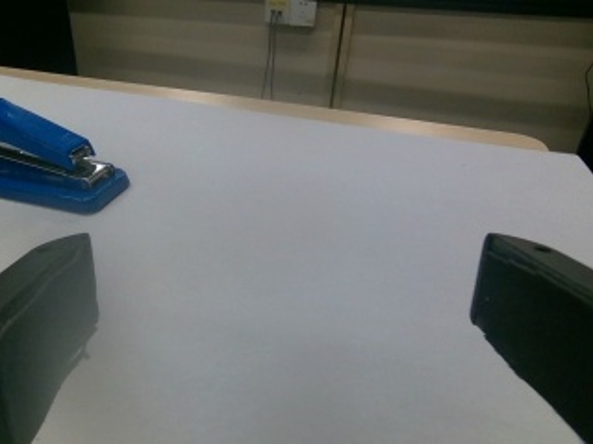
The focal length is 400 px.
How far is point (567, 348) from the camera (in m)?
0.07
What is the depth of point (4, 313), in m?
0.06
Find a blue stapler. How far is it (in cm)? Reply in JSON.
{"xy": [25, 161], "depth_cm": 27.2}
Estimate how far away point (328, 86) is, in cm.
145.8
